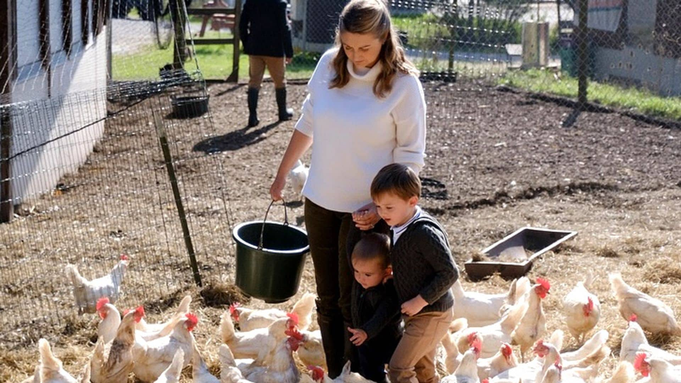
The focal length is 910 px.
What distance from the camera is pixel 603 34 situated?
40.1ft

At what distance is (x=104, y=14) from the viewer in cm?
1253

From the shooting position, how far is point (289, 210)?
7.95 m

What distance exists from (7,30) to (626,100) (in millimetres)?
8141

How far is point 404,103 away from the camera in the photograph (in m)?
3.65

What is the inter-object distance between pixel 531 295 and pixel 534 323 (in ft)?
0.49

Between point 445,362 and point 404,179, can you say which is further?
point 445,362

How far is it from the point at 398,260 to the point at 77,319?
239 cm

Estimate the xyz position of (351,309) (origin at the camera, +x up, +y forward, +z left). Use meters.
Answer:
(-0.50, 3.87, -0.05)

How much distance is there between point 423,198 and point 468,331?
3.49 metres

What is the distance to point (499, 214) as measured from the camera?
7.76 meters

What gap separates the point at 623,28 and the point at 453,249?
21.7 feet

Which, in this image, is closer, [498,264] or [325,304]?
[325,304]

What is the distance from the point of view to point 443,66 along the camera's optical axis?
13500 mm

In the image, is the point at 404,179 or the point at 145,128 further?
the point at 145,128

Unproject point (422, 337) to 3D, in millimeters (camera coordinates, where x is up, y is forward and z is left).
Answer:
(-589, 3658, -333)

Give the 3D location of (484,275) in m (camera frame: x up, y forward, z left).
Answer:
(-0.56, 6.11, -0.97)

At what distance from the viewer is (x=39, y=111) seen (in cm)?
730

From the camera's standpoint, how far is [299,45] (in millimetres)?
18969

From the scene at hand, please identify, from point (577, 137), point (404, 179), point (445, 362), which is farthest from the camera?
point (577, 137)

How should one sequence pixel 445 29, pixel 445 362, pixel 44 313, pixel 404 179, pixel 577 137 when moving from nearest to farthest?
pixel 404 179 < pixel 445 362 < pixel 44 313 < pixel 577 137 < pixel 445 29

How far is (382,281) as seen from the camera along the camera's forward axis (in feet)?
12.3

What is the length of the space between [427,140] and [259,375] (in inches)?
260
